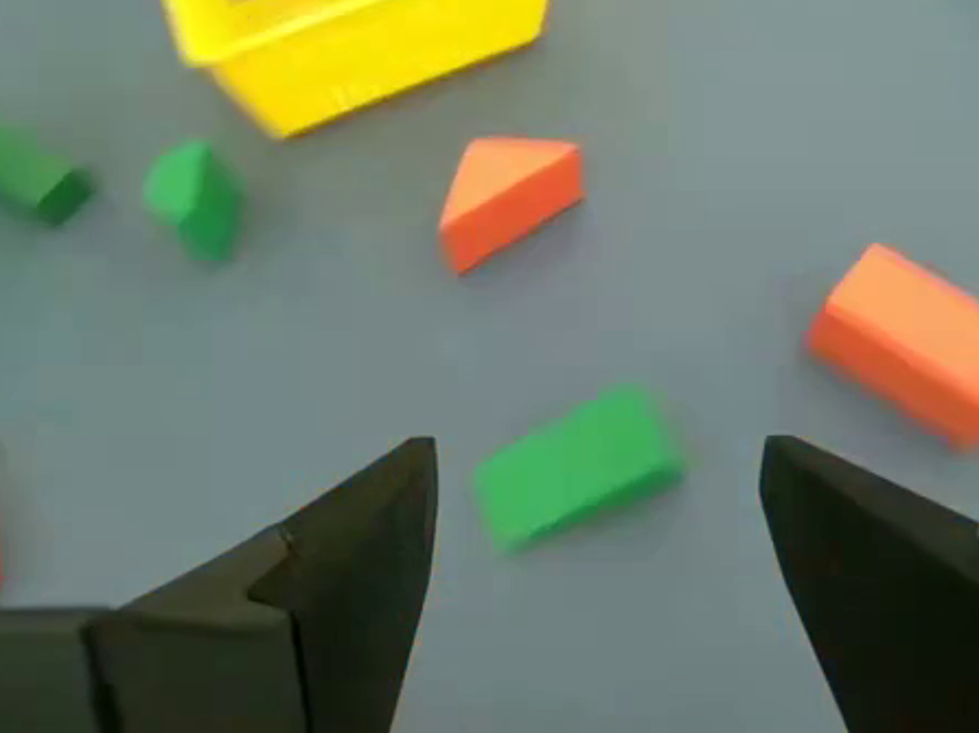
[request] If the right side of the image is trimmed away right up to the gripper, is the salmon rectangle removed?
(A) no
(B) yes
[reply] B
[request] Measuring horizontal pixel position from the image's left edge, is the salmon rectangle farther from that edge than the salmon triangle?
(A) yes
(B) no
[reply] A
